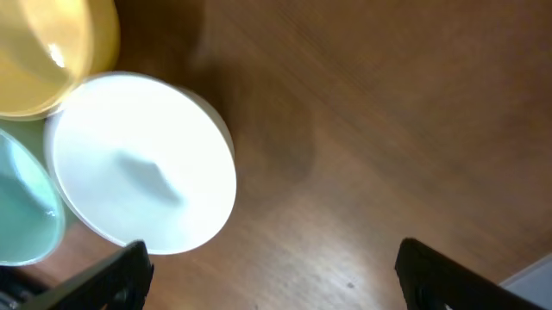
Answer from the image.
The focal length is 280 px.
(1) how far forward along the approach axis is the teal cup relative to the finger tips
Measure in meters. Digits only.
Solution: 0.127
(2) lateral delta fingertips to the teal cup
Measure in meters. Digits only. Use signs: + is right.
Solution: -0.214
